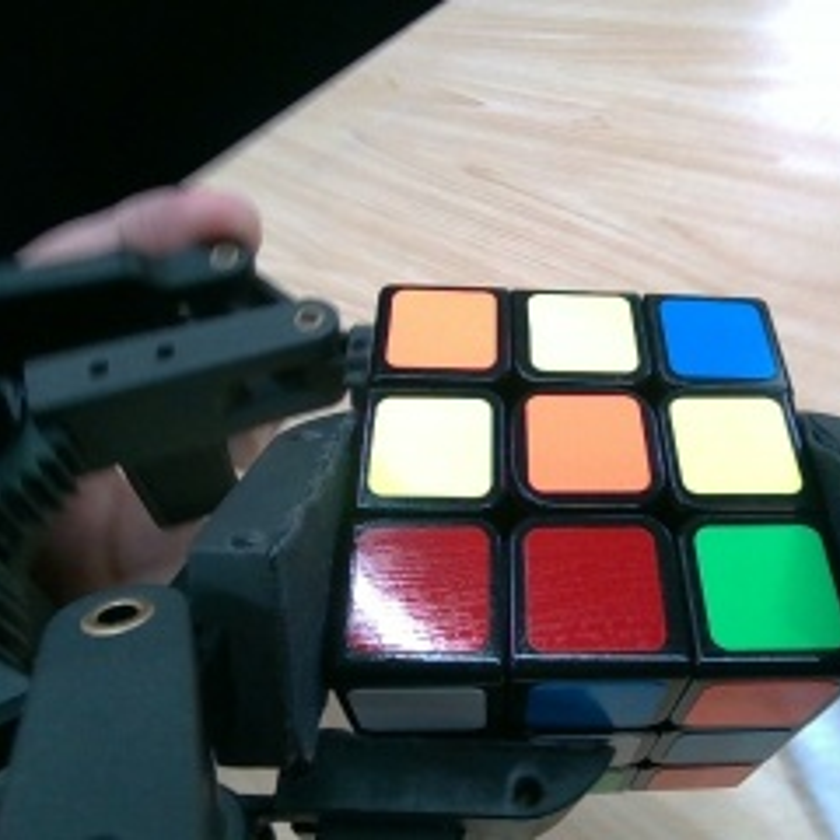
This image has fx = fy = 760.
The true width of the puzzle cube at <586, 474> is 5.3 cm.
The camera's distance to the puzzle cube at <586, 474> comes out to 8.7 cm.
